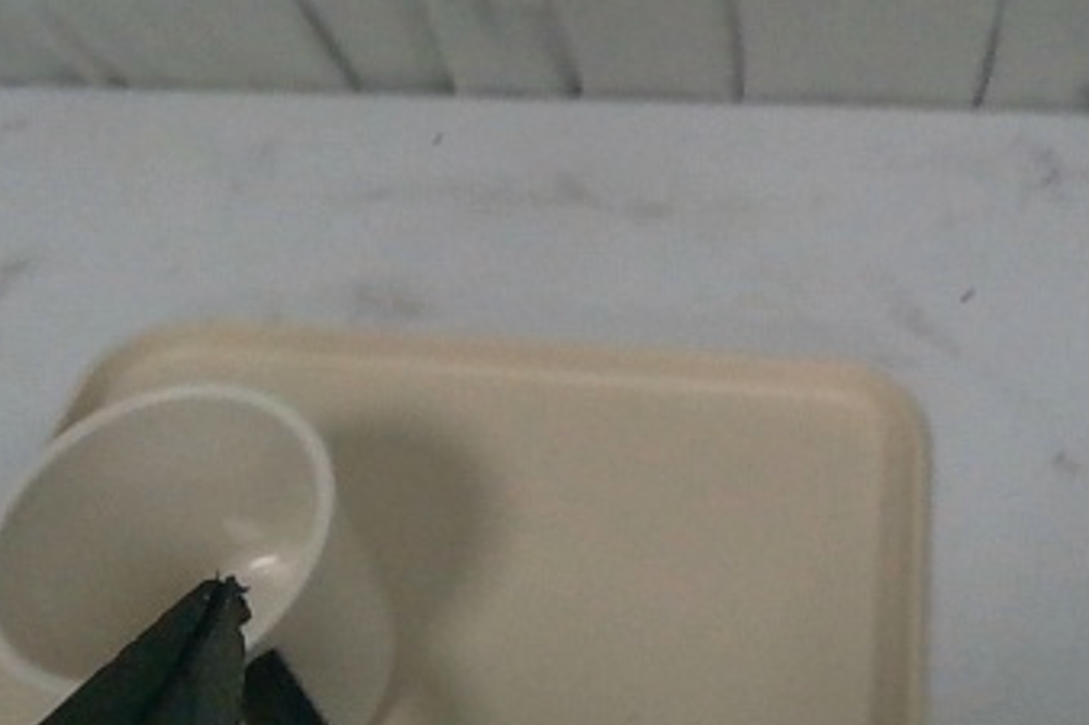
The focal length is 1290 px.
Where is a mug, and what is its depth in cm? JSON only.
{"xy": [182, 484], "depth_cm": 38.5}
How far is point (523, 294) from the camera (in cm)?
49.8
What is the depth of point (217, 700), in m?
0.09
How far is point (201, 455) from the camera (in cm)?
37.8
